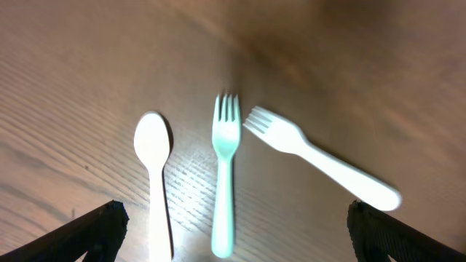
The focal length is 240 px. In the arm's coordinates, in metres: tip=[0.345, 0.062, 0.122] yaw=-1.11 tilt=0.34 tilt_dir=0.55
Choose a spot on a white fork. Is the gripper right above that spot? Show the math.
White fork: pixel (271, 126)
Going straight down, the gripper lands at: (238, 151)
Error right in the image ≈ 0.031 m
Error up in the image ≈ 0.024 m
Image right, in the arm's axes = (cos(yaw), sin(yaw)) = (cos(-1.11), sin(-1.11)) = (0.445, -0.896)
Image up, in the arm's axes = (-sin(yaw), cos(yaw)) = (0.896, 0.445)
Move = error right × image right + error up × image up = 0.031 × (0.445, -0.896) + 0.024 × (0.896, 0.445) = (0.035, -0.017) m
New position = tip + move = (0.345, 0.062) + (0.035, -0.017) = (0.380, 0.045) m
Distance to move = √(0.035² + (-0.017)²) = 0.039 m
Lined up (within 0.02 m)? 0.039 ≥ 0.02, so no
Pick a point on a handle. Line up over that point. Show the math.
Handle: pixel (223, 217)
Going straight down, the gripper lands at: (238, 151)
Error right in the image ≈ -0.014 m
Error up in the image ≈ -0.066 m
Image right, in the arm's axes = (cos(yaw), sin(yaw)) = (cos(-1.11), sin(-1.11)) = (0.445, -0.896)
Image up, in the arm's axes = (-sin(yaw), cos(yaw)) = (0.896, 0.445)
Move = error right × image right + error up × image up = -0.014 × (0.445, -0.896) + (-0.066) × (0.896, 0.445) = (-0.065, -0.017) m
New position = tip + move = (0.345, 0.062) + (-0.065, -0.017) = (0.280, 0.045) m
Distance to move = √((-0.065)² + (-0.017)²) = 0.067 m
Lined up to begin with (within 0.02 m)? 0.067 ≥ 0.02, so no
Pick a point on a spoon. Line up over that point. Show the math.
Spoon: pixel (151, 134)
Going straight down, the gripper lands at: (238, 151)
Error right in the image ≈ -0.083 m
Error up in the image ≈ 0.015 m
Image right, in the arm's axes = (cos(yaw), sin(yaw)) = (cos(-1.11), sin(-1.11)) = (0.445, -0.896)
Image up, in the arm's axes = (-sin(yaw), cos(yaw)) = (0.896, 0.445)
Move = error right × image right + error up × image up = -0.083 × (0.445, -0.896) + 0.015 × (0.896, 0.445) = (-0.023, 0.081) m
New position = tip + move = (0.345, 0.062) + (-0.023, 0.081) = (0.322, 0.143) m
Distance to move = √((-0.023)² + 0.081²) = 0.084 m
Lined up to begin with (within 0.02 m)? 0.084 ≥ 0.02, so no
